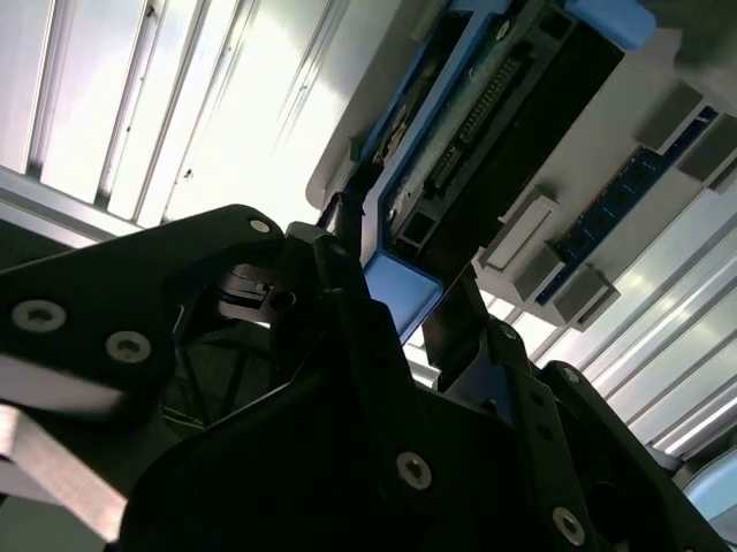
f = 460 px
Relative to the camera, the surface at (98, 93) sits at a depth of 10 inches.
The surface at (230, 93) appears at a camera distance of 10 inches.
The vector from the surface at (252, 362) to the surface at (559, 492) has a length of 55 inches.
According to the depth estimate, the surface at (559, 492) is 3 inches from the camera.
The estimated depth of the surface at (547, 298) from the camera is 11 inches.
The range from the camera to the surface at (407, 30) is 9 inches.
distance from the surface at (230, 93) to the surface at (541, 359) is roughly 11 inches
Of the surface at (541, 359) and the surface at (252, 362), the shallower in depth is the surface at (541, 359).
